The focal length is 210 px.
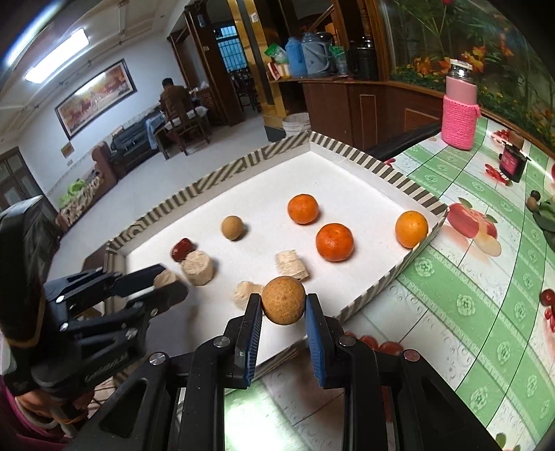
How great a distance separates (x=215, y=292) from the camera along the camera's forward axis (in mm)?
186

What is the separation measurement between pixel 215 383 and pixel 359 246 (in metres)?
0.166

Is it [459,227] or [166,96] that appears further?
[166,96]

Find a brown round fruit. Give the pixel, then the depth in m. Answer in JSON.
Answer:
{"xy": [283, 304], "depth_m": 0.109}

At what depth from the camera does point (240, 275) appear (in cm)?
19.2

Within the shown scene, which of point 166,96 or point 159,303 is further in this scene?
point 166,96

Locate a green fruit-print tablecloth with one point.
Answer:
(468, 298)

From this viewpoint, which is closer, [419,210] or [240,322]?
[240,322]

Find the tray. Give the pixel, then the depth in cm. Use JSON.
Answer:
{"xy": [370, 274], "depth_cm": 16.7}

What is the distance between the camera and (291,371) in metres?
0.141

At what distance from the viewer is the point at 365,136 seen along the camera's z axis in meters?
1.238

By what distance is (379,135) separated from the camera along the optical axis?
3.921 feet

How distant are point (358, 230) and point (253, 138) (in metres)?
2.627

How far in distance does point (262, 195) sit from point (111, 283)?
0.637 ft

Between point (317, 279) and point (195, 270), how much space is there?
0.107m

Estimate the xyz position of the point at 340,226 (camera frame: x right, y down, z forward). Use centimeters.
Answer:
(5.1, -1.7, 17.2)

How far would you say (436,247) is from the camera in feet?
0.574

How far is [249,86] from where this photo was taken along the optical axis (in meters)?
3.271

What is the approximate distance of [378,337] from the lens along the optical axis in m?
0.140

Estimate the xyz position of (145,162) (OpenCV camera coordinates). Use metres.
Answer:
(-2.527, -1.607, 3.247)
